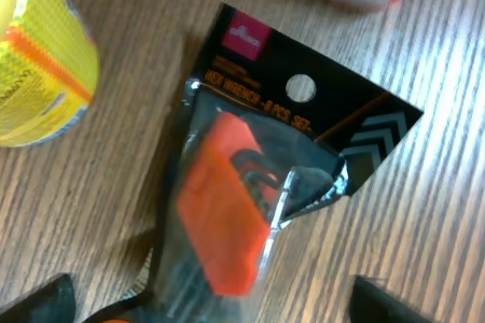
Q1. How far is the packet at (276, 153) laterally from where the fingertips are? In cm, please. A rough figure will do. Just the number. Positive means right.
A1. +2

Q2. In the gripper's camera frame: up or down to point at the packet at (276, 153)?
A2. up

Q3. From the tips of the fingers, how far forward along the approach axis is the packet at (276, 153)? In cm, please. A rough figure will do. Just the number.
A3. 4

